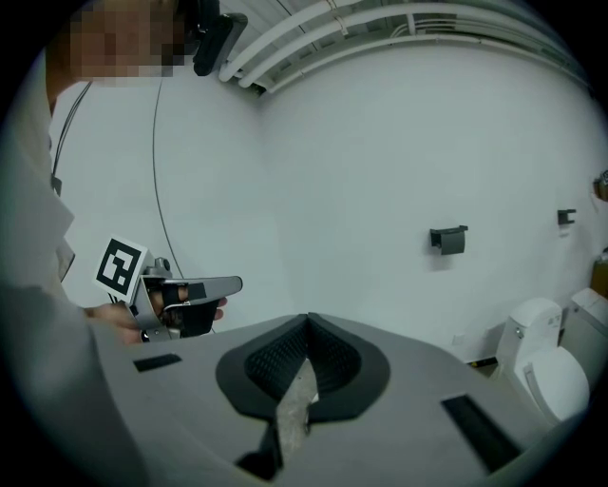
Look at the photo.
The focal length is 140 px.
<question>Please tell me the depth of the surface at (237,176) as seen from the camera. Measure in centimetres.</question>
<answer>88.1</answer>
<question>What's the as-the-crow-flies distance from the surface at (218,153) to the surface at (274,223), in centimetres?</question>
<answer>64.4</answer>
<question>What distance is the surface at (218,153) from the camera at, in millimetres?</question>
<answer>754</answer>
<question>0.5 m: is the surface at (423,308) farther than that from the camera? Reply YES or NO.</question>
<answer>YES</answer>
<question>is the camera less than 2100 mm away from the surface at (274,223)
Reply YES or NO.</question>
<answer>YES</answer>
